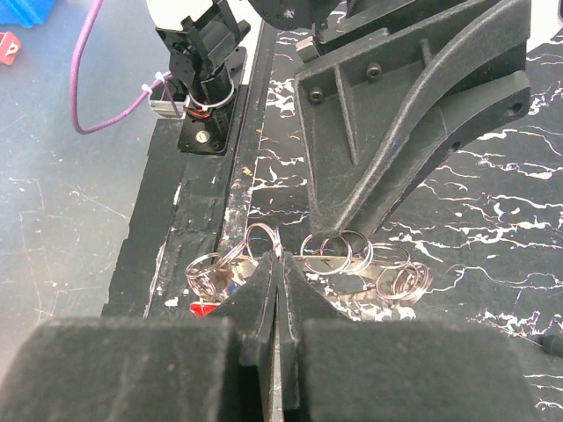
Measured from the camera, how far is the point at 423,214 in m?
0.419

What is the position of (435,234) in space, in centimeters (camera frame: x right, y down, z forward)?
(18.2, 2.4, 40.9)

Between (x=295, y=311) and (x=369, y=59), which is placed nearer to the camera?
(x=295, y=311)

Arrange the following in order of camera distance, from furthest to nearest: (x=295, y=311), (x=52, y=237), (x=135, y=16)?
(x=135, y=16), (x=52, y=237), (x=295, y=311)

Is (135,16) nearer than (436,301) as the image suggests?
No

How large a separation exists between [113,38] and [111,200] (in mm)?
316

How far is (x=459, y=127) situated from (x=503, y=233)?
306 mm

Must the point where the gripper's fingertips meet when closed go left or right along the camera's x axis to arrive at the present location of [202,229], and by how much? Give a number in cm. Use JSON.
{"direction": "left", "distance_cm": 9.9}

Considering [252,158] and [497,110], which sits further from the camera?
[252,158]

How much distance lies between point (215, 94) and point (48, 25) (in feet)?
1.316

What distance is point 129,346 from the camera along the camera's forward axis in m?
0.032

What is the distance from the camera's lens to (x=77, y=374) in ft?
0.098

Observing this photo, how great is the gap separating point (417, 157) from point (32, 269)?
0.477 meters

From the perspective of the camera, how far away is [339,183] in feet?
0.495

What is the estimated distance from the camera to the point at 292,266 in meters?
0.122

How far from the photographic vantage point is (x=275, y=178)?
455 millimetres

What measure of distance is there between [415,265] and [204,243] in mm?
254

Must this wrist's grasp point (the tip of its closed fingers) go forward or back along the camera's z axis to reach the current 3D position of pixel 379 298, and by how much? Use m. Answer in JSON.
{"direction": "forward", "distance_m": 0.236}

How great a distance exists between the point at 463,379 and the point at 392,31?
0.169 metres

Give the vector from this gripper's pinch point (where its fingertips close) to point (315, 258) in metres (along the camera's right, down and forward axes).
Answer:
(0.040, 0.031, 0.254)

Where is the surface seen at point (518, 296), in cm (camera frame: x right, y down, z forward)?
(26.0, 9.0, 37.5)

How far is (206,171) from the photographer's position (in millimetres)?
469

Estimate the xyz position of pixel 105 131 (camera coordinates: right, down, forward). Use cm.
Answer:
(-26.3, -12.4, 50.9)

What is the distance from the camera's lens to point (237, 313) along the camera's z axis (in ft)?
0.267

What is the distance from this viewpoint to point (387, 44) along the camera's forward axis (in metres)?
0.146

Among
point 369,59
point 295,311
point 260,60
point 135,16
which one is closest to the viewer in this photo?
point 295,311

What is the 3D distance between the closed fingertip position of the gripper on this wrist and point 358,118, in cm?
7.4
